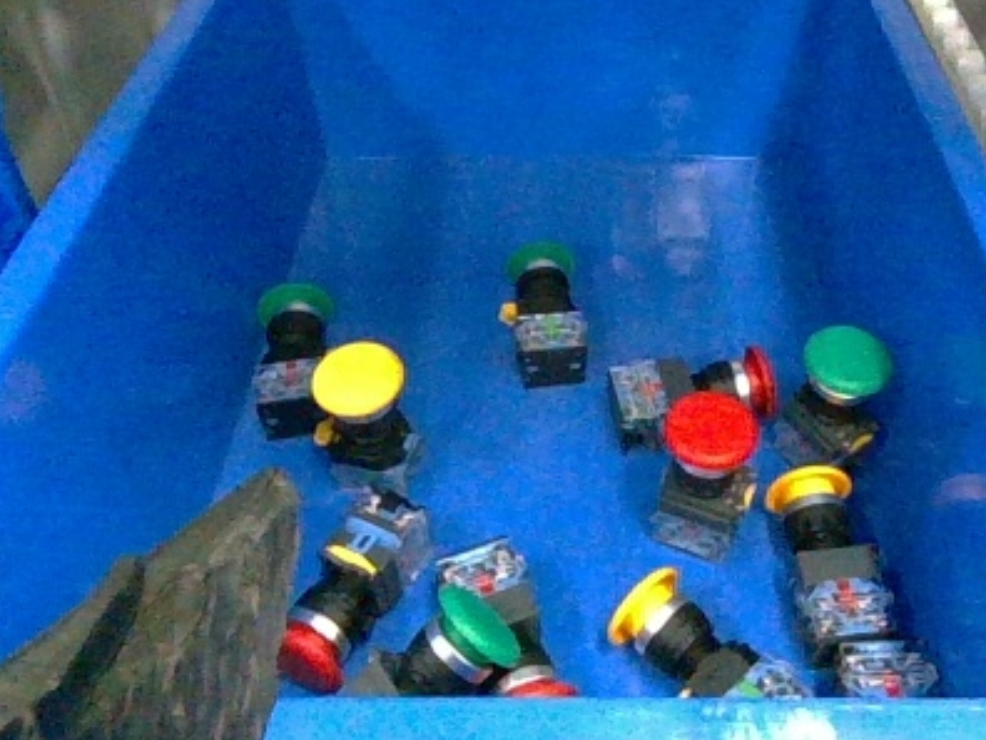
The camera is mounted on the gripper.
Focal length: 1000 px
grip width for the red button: 4cm
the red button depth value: 42cm
